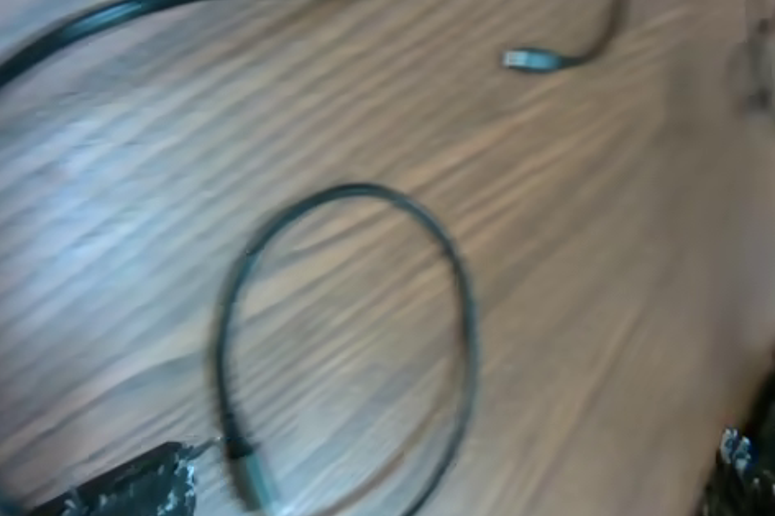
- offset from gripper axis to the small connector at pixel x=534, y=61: right: 4.1 cm / up: 5.5 cm
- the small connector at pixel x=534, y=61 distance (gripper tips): 24.9 cm
